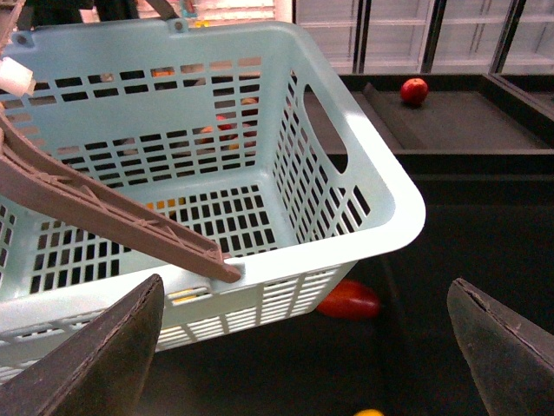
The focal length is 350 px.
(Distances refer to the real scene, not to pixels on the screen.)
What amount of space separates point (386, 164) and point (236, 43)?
0.730ft

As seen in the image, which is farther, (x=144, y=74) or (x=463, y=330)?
(x=144, y=74)

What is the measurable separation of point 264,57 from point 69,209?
0.316m

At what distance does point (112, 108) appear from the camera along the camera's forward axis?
367 mm

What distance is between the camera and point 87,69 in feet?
1.100

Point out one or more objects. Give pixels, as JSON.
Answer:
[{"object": "red fruit", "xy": [348, 300]}, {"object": "red apple", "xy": [415, 89]}]

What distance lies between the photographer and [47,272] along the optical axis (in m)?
0.378

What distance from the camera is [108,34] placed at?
32.2 centimetres

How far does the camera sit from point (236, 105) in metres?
0.404

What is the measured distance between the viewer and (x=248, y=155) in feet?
1.528

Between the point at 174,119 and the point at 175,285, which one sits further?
the point at 174,119

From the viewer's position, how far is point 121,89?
14.05 inches

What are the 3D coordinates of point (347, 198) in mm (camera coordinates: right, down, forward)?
(56, -8, 275)

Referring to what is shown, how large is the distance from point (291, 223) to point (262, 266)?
0.241 m

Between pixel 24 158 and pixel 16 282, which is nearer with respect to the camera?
pixel 24 158

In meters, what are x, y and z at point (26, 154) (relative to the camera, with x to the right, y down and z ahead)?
(-0.075, -0.016, 0.102)

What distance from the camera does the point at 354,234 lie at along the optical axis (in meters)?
0.190

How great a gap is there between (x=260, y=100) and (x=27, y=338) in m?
0.319
